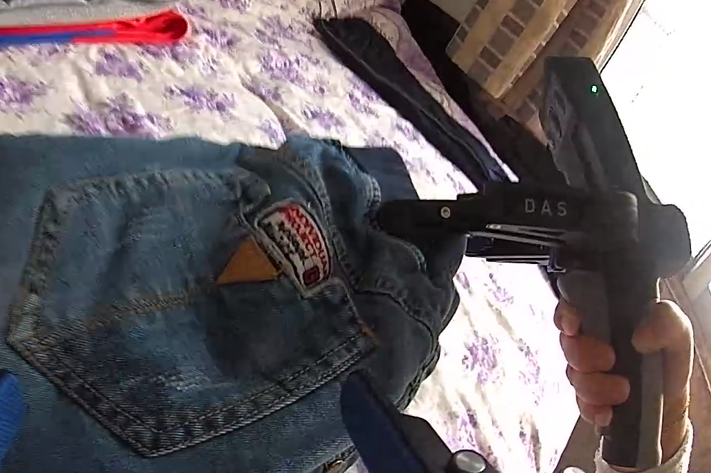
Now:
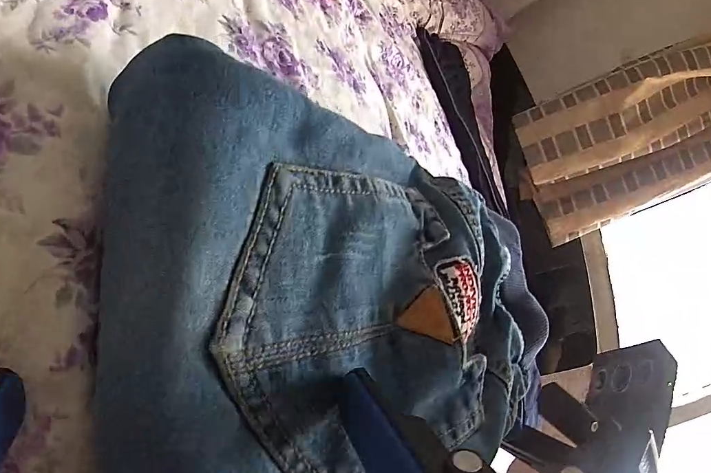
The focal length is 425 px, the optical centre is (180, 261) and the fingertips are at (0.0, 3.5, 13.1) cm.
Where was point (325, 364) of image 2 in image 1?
[120, 329]
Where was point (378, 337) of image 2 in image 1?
[198, 300]
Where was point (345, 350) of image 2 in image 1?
[141, 314]
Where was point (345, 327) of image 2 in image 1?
[138, 296]
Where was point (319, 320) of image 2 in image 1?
[109, 296]
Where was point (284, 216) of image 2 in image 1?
[63, 227]
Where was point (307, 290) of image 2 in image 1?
[95, 276]
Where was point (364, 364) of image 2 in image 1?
[179, 325]
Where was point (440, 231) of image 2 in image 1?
[259, 191]
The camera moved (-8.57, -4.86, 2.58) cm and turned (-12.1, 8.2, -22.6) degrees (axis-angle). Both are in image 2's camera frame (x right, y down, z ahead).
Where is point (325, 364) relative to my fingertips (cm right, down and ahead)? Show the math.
Match in image 1: (120, 329)
Lens distortion: small
Without the rotation = (120, 329) rotated by (12.1, -8.2, 22.6) degrees = (53, 200)
Parallax in x = 53 − 325 = -272 px
Pixels from centre = 53 − 180 = -127 px
Depth = (focal length × move right − pixels from centre × move ahead) / parallax = (425 × (-8.57) − (-127) × 2.58) / (-272) = (-3642.25 − (-327.66)) / (-272) = -3314.59 / (-272) = 12.2 cm
Right of the camera ≈ 4.5 cm
Down from the camera ≈ 3.1 cm
From the fingertips = (right, down, depth) − fingertips = (4.5, 3.1, 12.2) − (0.0, 3.5, 13.1) = (4.5, -0.4, -0.9) cm
Would closing now pinch that exact spot? maybe
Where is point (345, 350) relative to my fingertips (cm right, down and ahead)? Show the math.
Match in image 1: (141, 314)
Lens distortion: small
Without the rotation = (141, 314) rotated by (12.1, -8.2, 22.6) degrees = (80, 195)
Parallax in x = 80 − 345 = -265 px
Pixels from centre = 80 − 180 = -100 px
Depth = (focal length × move right − pixels from centre × move ahead) / parallax = (425 × (-8.57) − (-100) × 2.58) / (-265) = (-3642.25 − (-258)) / (-265) = -3384.25 / (-265) = 12.8 cm
Right of the camera ≈ 5.3 cm
Down from the camera ≈ 2.9 cm
From the fingertips = (right, down, depth) − fingertips = (5.3, 2.9, 12.8) − (0.0, 3.5, 13.1) = (5.3, -0.6, -0.3) cm
Would closing now pinch that exact spot? no
